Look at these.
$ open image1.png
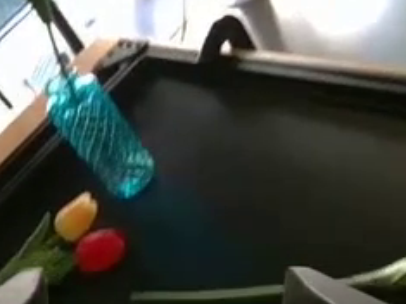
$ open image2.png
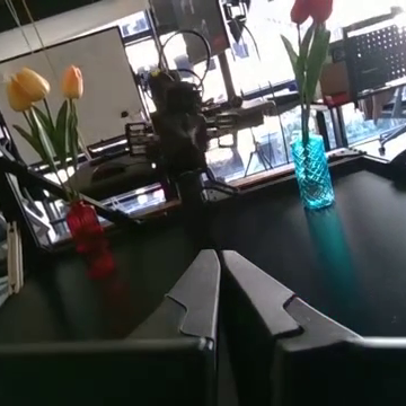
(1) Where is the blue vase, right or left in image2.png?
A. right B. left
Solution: A
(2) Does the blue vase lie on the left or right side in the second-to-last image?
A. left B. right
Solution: A
